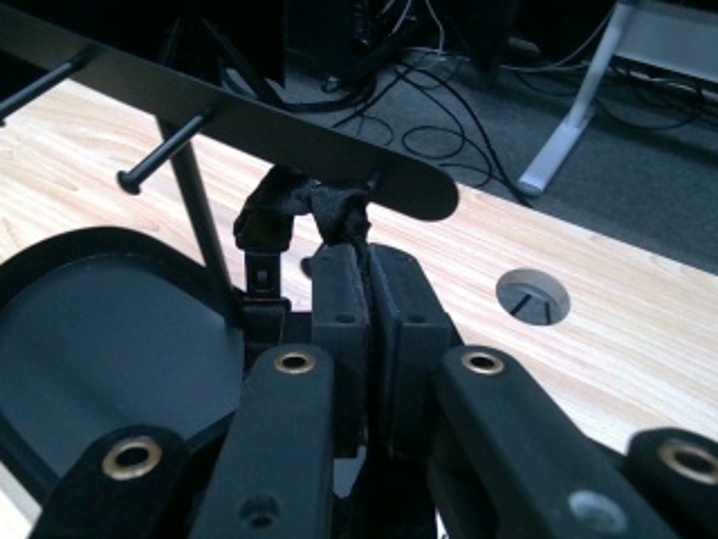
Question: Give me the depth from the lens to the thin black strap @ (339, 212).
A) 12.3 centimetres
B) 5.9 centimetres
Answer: A

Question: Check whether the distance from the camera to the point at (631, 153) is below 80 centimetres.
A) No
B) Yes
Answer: A

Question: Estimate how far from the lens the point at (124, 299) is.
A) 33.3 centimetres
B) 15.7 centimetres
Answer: A

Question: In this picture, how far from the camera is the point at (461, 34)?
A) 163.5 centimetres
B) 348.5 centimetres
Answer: A

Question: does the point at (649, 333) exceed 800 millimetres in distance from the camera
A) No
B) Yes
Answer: A

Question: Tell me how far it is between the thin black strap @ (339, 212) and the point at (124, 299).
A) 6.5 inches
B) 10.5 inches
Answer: B

